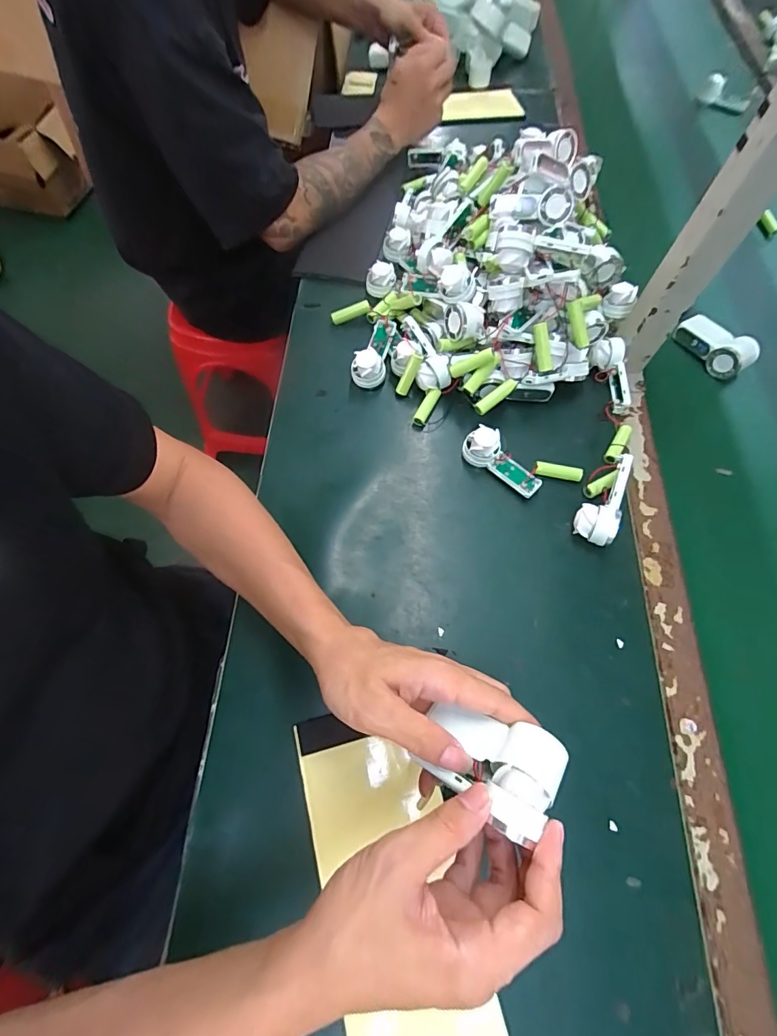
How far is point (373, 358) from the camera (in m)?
0.536
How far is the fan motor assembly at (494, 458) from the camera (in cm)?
49.2
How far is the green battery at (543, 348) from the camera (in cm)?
49.0
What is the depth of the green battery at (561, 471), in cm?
49.6
